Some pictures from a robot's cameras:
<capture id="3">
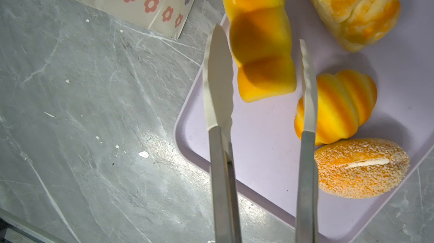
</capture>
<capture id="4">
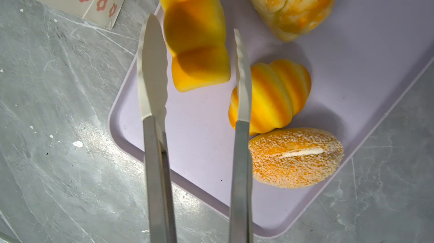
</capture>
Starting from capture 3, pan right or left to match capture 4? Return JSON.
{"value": "right"}

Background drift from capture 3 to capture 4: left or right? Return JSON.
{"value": "left"}

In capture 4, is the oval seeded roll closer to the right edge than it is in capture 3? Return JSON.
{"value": "no"}

